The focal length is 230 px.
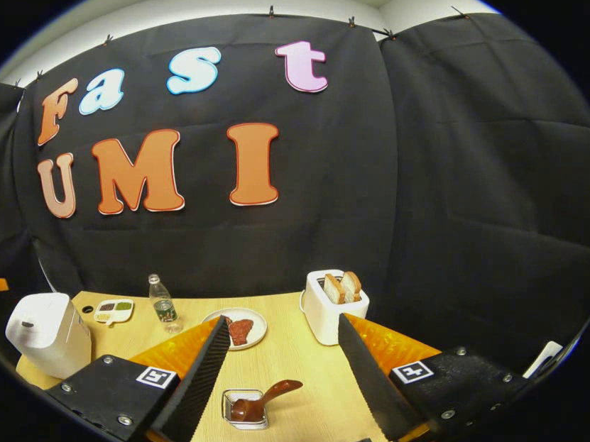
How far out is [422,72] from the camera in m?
0.553

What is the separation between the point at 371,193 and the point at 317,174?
9.05 inches

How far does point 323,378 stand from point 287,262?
19.89 inches

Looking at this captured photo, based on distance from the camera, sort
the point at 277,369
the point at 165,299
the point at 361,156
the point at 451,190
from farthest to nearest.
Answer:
the point at 361,156 > the point at 451,190 > the point at 165,299 > the point at 277,369

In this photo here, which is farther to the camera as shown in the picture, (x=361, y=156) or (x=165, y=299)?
(x=361, y=156)

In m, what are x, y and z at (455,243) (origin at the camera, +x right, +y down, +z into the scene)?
(0.510, 0.082, 0.586)

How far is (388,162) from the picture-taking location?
0.802 m

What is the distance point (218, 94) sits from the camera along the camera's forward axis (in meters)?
0.613

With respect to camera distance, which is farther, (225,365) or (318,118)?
(318,118)

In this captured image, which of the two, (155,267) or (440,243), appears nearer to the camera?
(440,243)

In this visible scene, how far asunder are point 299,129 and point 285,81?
0.209 m

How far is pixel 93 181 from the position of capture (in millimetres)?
571

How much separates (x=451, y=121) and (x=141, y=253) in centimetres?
119.3

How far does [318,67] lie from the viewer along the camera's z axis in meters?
0.653

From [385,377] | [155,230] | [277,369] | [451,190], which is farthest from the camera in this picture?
[155,230]

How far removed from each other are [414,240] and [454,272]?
0.694 feet

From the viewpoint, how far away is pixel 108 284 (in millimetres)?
695

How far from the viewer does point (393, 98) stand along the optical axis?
0.731m

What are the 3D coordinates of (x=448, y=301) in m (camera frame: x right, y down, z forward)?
(0.522, 0.306, 0.592)

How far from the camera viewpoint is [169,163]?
25.09 inches

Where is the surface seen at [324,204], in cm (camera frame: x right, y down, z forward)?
(10.4, -6.5, 79.9)

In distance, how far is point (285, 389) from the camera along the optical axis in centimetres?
24.0

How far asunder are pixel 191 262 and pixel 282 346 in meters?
0.467
